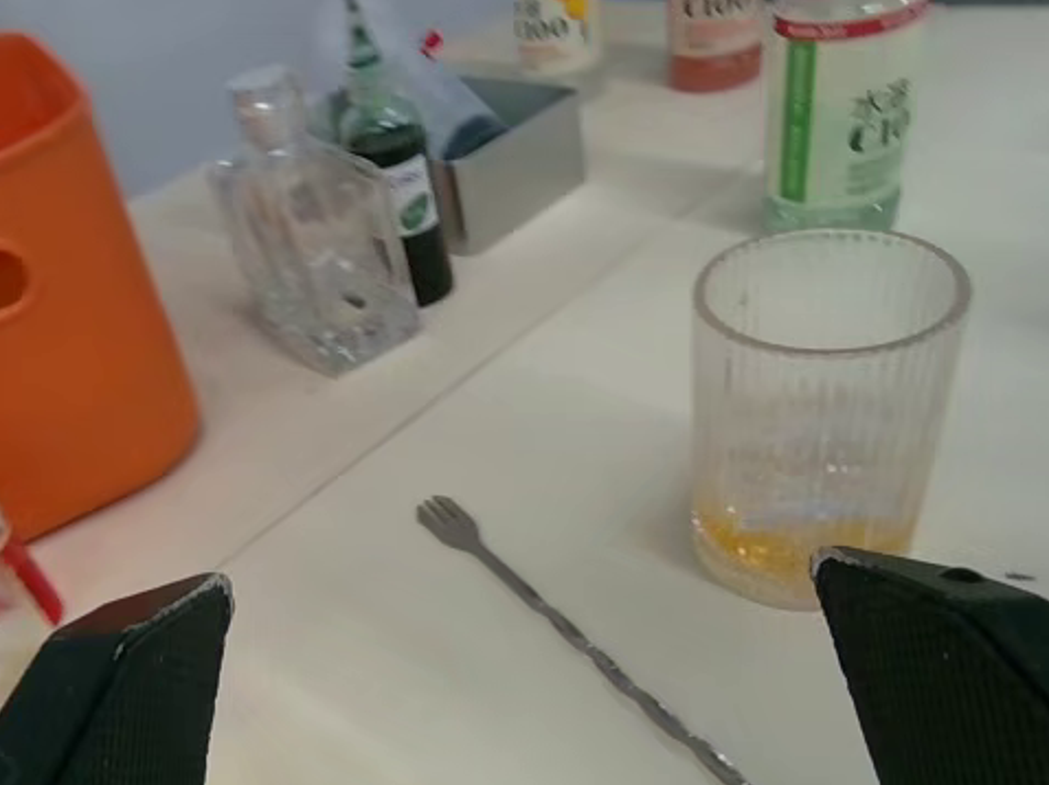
### Moving from the juice bottle seen at column 714, row 18 to the cap seen at column 271, row 110, does the horizontal pixel coordinate increase?
No.

### After rotating the picture a whole turn, is the cap seen at column 271, row 110 on the left or right of the juice bottle seen at column 714, row 18?
Left.

